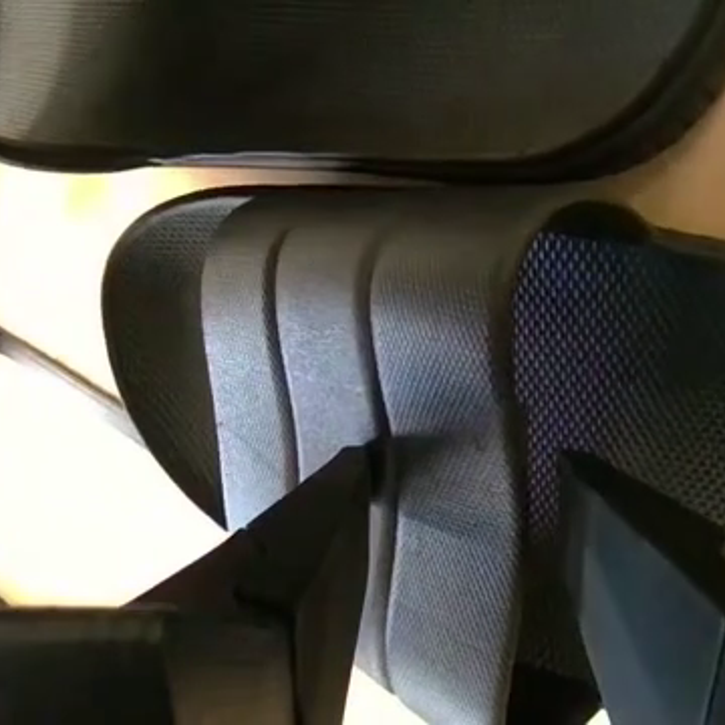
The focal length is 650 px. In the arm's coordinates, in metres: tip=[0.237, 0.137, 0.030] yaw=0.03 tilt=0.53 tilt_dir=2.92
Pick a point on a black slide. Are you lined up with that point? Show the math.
Black slide: pixel (369, 403)
Where the gripper would land: (476, 483)
Offset right in the image ≈ -0.021 m
Offset up in the image ≈ 0.011 m
Image right, in the arm's axes = (cos(yaw), sin(yaw)) = (cos(0.03), sin(0.03)) = (1.000, 0.030)
Image up, in the arm's axes = (-sin(yaw), cos(yaw)) = (-0.030, 1.000)
Move = offset right × image right + offset up × image up = -0.021 × (1.000, 0.030) + 0.011 × (-0.030, 1.000) = (-0.021, 0.010) m
Target = tip + move = (0.237, 0.137) + (-0.021, 0.010) = (0.216, 0.147) m
Length of the move = √((-0.021)² + 0.010²) = 0.023 m
Lined up (within 0.02 m)? 0.023 ≥ 0.02, so no
